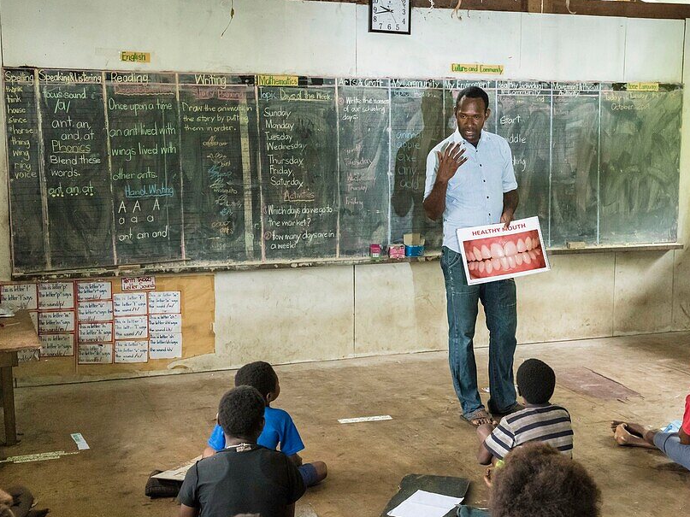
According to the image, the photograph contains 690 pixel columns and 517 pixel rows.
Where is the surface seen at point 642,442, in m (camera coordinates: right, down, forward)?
(1.55, 0.96, 4.29)

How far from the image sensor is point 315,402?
16.9ft

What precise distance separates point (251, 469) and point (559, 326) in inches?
180

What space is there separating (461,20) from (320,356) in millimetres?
2696

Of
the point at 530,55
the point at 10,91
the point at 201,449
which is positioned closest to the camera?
the point at 201,449

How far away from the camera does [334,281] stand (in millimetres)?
6109

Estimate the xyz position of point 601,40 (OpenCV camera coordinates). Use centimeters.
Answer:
(203, -172, 655)

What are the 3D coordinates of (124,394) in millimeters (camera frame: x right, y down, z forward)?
(-1393, 861, 5350)

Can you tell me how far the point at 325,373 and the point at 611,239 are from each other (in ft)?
8.66

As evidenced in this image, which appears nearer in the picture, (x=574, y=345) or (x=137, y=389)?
(x=137, y=389)

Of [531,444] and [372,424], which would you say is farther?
[372,424]

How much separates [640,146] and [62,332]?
4625mm

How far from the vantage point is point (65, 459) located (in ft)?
13.9

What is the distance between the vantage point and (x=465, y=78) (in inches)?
245

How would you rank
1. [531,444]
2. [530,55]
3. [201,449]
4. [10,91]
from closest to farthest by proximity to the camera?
[531,444] < [201,449] < [10,91] < [530,55]

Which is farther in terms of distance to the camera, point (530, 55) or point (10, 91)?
point (530, 55)

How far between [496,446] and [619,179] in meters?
3.94

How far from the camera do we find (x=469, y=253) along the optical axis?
184 inches

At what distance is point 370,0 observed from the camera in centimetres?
587

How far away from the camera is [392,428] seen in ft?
15.3

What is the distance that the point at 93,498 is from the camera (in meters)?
3.75

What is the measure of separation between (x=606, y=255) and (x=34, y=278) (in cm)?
433

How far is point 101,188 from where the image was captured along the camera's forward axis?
18.1 ft
